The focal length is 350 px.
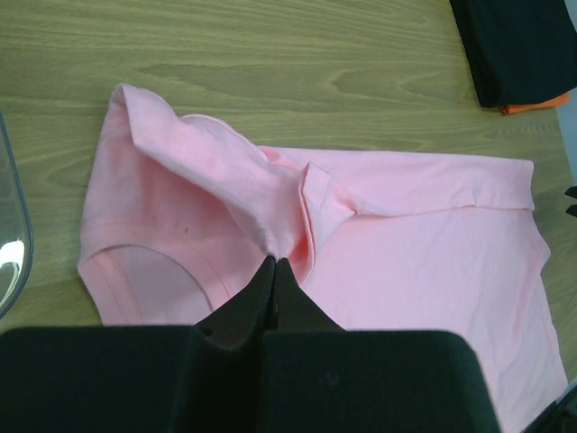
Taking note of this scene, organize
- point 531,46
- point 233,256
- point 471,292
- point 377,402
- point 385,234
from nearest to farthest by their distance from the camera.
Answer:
point 377,402 → point 233,256 → point 385,234 → point 471,292 → point 531,46

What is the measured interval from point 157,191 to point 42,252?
3.12 inches

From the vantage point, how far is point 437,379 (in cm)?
3.0

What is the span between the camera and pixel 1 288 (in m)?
0.14

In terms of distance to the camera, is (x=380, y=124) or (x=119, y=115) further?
(x=380, y=124)

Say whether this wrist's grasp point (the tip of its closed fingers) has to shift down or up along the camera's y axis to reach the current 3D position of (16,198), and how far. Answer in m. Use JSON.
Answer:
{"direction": "up", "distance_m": 0.025}

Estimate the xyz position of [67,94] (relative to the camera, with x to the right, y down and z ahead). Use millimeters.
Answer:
(-151, -85, 234)

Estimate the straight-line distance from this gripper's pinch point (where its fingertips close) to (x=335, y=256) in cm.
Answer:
19.1

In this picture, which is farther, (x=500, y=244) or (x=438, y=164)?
(x=500, y=244)

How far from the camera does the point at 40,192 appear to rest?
0.22 m

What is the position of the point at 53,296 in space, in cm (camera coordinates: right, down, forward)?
(-14.7, 4.6, 21.5)

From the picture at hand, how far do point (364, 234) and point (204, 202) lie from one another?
0.553ft

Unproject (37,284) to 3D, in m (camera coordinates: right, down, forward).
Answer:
(-0.154, 0.038, 0.212)

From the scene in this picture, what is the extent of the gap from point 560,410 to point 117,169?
65.5 centimetres

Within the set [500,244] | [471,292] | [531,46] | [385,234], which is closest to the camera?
[385,234]

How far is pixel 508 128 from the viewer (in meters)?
0.56

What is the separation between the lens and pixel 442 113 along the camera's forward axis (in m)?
0.47

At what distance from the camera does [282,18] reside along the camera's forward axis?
0.34 metres

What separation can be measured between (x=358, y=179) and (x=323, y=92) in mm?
95

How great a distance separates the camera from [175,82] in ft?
0.90

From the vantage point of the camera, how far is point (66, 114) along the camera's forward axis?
0.23 metres

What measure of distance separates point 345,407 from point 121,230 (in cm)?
23.6

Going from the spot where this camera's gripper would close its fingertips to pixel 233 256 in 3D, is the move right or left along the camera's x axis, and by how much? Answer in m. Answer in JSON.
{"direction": "left", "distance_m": 0.039}

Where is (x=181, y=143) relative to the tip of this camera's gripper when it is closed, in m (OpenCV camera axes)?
(-0.063, -0.065, 0.070)

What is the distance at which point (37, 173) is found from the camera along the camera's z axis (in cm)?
21.9

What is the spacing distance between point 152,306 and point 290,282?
0.17 meters

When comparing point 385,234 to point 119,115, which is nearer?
point 119,115
